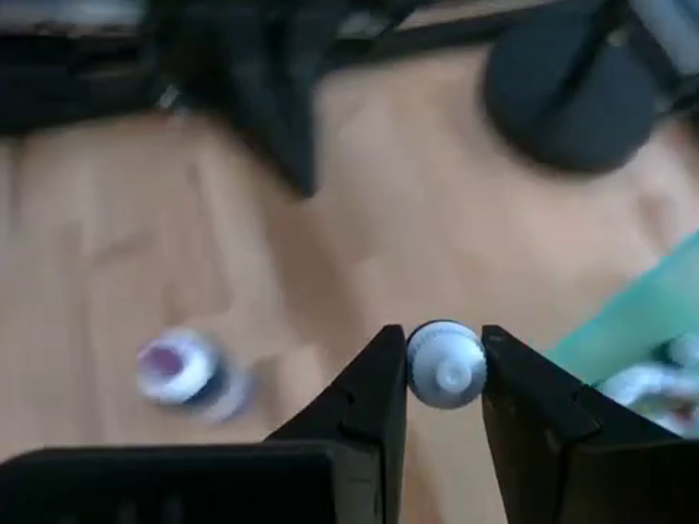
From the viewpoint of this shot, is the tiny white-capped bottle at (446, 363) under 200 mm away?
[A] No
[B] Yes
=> B
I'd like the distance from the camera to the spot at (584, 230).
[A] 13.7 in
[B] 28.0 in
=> A
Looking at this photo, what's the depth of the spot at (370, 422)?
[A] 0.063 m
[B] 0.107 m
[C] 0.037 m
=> A
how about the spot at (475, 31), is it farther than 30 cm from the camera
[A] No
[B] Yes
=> B
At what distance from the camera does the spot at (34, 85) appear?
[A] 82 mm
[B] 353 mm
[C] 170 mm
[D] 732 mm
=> B
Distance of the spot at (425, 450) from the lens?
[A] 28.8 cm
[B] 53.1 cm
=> A
